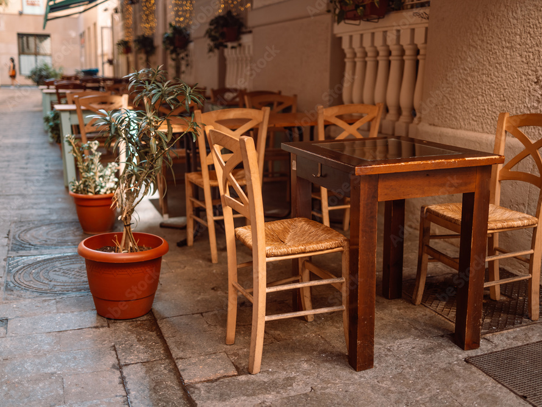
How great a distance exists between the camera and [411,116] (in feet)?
15.3

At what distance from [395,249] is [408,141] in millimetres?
597

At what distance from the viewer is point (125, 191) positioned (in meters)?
2.84

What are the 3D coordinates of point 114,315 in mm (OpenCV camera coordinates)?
(-800, 570, 2829)

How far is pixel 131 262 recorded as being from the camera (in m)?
2.73

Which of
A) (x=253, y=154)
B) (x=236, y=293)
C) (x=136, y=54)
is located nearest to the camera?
(x=253, y=154)

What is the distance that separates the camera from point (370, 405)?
208 cm

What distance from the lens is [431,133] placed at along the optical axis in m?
4.18

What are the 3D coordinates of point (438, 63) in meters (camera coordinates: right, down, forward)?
(1.24, -1.04, 4.07)

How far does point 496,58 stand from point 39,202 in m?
4.15

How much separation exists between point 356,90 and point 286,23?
1768 millimetres

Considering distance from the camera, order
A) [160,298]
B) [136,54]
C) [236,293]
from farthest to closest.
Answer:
1. [136,54]
2. [160,298]
3. [236,293]

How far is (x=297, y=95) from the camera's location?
624 centimetres

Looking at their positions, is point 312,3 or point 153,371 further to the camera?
point 312,3

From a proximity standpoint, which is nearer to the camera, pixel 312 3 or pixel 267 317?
pixel 267 317

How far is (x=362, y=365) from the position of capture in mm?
2330

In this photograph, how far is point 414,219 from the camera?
14.6ft

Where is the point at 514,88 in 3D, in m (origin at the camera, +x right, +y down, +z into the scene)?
(1.53, -0.72, 3.43)

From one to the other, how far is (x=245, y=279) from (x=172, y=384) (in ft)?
3.94

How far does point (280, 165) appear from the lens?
6.24 meters

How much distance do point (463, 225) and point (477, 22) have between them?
6.14 feet

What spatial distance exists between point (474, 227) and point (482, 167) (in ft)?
0.88

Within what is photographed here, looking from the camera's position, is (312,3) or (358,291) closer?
(358,291)
